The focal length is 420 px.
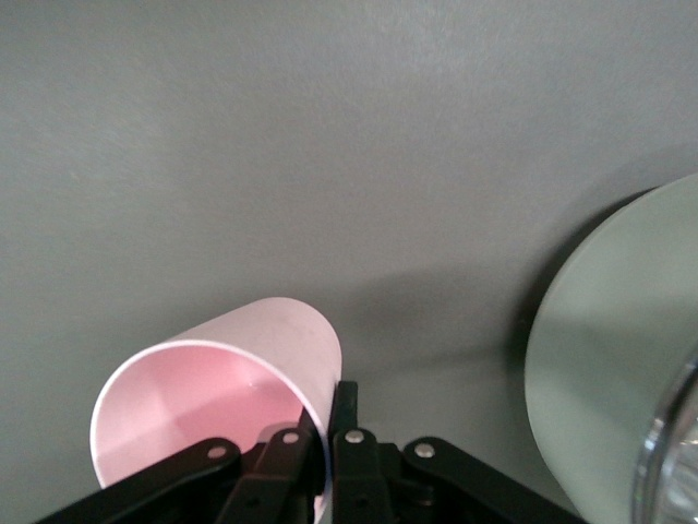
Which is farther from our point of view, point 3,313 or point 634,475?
point 3,313

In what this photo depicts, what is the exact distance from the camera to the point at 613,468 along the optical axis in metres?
0.191

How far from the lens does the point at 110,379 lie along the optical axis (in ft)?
0.451

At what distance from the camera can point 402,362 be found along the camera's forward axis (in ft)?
0.948

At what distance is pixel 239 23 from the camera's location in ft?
0.809

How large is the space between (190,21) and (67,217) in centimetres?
14.6

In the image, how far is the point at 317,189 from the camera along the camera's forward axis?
0.873ft

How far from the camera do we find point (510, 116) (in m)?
0.256

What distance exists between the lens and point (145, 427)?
0.152m

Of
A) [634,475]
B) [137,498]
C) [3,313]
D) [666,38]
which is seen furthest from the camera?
[3,313]

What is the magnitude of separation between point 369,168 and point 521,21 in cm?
12.3

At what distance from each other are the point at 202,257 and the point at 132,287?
0.053 meters

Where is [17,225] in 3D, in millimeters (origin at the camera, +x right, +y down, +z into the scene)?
(-217, -25, 272)

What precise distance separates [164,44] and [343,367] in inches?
9.12

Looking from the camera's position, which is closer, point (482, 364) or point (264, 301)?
point (264, 301)

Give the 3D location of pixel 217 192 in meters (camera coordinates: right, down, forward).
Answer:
(-0.085, -0.045, 0.267)

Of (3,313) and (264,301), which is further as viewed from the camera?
(3,313)

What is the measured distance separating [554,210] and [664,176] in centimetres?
7.1

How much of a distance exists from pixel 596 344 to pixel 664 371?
0.034 m

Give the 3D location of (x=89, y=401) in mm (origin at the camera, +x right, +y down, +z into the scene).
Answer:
(-186, 98, 297)

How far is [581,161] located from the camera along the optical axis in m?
0.261

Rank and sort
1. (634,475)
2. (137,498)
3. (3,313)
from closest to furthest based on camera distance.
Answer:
(137,498) → (634,475) → (3,313)

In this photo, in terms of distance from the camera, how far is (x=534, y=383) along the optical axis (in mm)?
256
